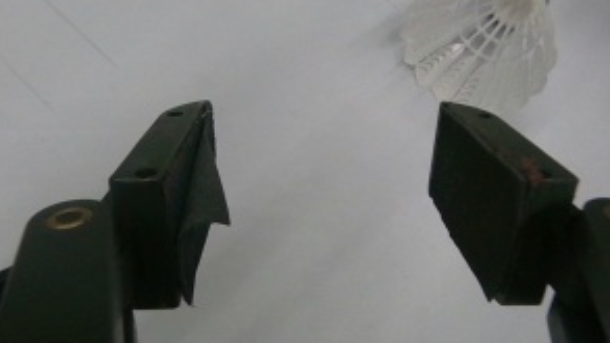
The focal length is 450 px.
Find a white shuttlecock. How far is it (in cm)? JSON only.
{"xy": [477, 30], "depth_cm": 22.1}
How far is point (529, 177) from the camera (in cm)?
7.7
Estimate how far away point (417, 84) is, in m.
0.209
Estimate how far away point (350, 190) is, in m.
0.188
